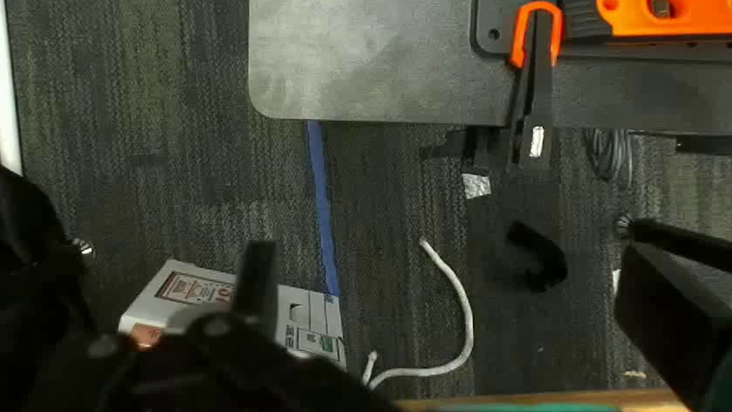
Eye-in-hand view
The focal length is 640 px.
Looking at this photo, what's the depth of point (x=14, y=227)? about 1.002 m
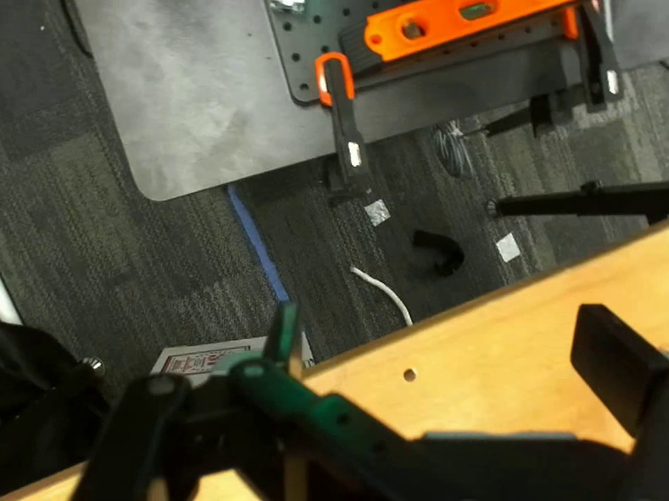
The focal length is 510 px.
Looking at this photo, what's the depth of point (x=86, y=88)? about 1.100 m
